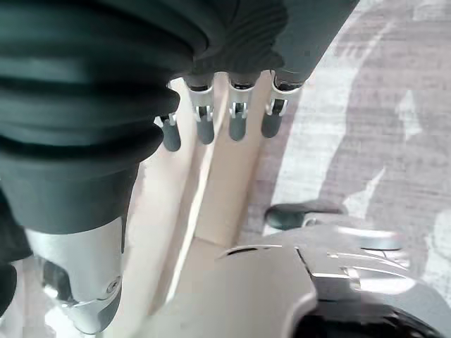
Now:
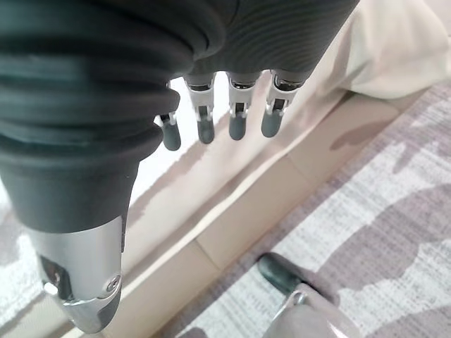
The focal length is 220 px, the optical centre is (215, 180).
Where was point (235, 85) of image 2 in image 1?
on the gripper
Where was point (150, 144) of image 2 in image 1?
on the gripper
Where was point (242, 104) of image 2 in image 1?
on the gripper
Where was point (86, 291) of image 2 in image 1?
on the gripper
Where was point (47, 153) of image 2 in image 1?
on the gripper
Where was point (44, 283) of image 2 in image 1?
on the gripper
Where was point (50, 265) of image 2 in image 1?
on the gripper
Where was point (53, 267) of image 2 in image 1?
on the gripper
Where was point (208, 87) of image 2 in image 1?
on the gripper
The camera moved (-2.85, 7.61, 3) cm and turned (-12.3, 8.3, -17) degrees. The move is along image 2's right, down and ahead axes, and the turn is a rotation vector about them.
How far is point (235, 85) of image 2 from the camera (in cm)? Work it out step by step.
Same point in image 1: it moves with the camera, so can't triangulate
Depth by eye: about 12.6 cm
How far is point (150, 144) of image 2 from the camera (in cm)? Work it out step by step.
Same point in image 1: it moves with the camera, so can't triangulate
Depth by eye: about 6.4 cm
